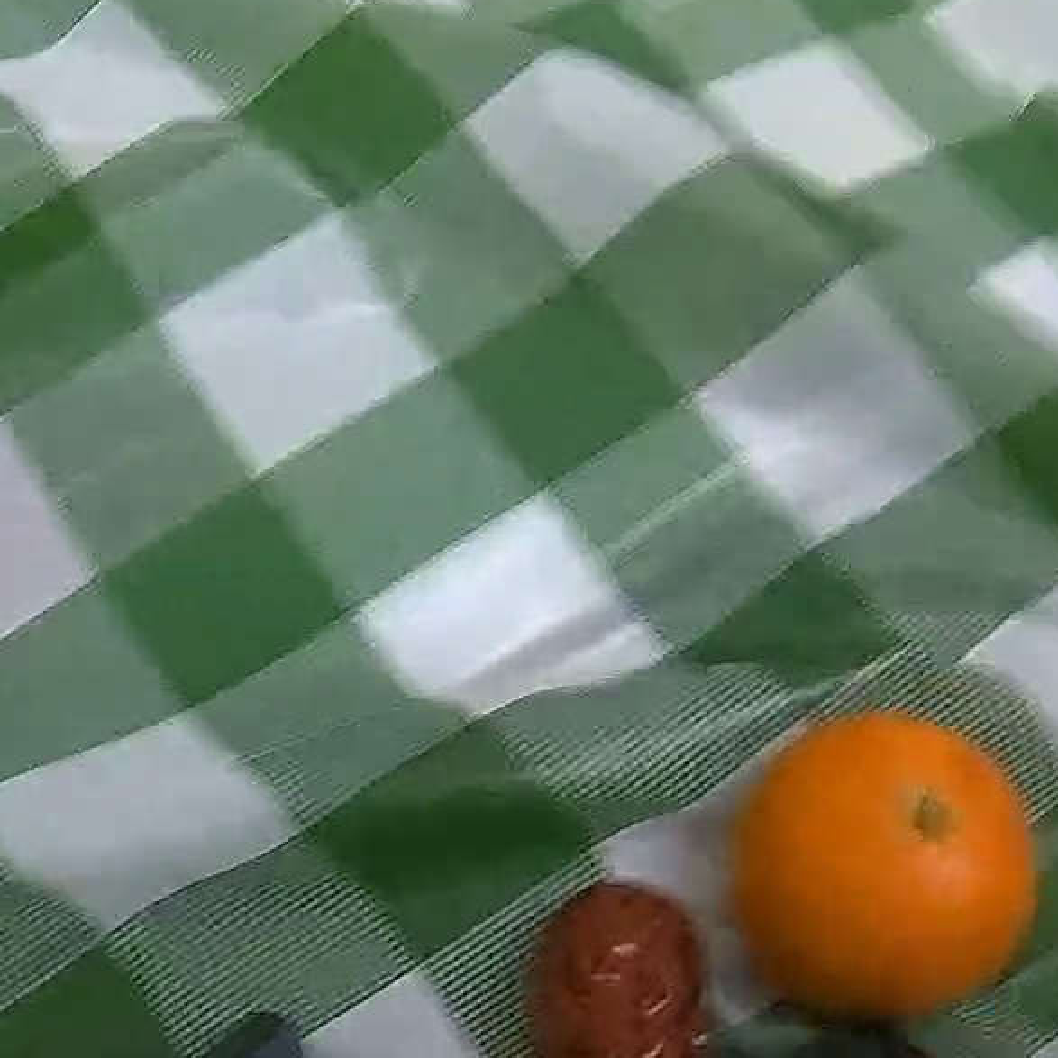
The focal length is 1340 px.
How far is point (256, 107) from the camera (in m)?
0.20
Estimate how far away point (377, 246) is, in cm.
20.2
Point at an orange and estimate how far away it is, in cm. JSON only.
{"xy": [884, 864], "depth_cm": 14.9}
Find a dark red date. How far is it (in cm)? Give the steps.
Pixel: (622, 1017)
Edge pixels: (526, 1025), (709, 1010)
Size in the image = √((709 - 526)² + (1025 - 1010)²) = 184 px
Real size ≈ 2.2 cm
Depth = focal length · real size / size in the image = 1340 · 2.2 / 184 = 16.0 cm
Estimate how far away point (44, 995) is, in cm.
16.5
